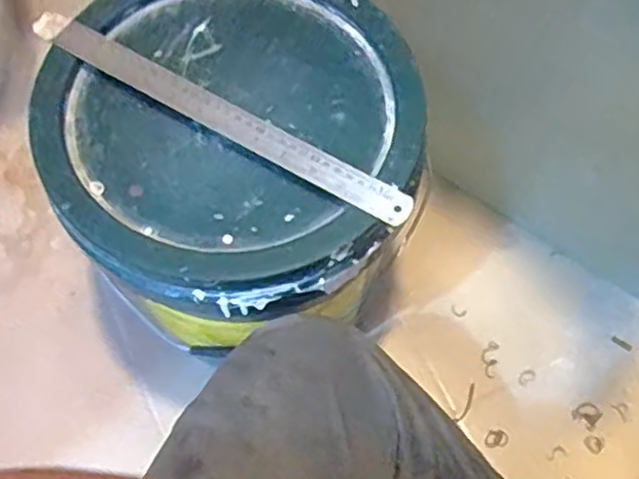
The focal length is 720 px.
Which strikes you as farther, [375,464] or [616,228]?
[616,228]

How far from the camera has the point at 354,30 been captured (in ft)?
2.090

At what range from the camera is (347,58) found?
62.4 centimetres

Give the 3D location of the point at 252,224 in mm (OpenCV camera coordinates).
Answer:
(-50, -10, 556)

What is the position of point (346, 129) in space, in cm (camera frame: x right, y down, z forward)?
(2.3, -8.7, 59.8)

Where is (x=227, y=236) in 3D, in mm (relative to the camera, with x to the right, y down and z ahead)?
(-69, -1, 553)

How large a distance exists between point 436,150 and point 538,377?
313mm

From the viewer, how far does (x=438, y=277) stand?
2.869 ft

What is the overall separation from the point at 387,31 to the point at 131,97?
0.720 feet

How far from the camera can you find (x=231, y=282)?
0.529m

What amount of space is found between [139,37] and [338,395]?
13.92 inches

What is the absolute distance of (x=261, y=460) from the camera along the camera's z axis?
0.462 metres

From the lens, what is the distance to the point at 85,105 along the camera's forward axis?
0.610m

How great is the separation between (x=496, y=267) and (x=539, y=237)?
0.237ft

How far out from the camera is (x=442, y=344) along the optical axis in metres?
0.844

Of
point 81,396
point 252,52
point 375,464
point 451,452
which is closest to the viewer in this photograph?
point 375,464

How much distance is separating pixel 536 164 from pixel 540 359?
259mm

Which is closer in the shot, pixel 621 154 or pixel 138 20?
pixel 138 20

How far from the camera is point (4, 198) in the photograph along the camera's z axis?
94.4 centimetres

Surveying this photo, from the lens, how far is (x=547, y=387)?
817 mm

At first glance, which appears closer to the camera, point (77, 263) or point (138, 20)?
point (138, 20)

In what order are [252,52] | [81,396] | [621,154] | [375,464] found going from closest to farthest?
[375,464] < [252,52] < [81,396] < [621,154]

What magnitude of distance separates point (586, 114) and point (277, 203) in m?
0.562
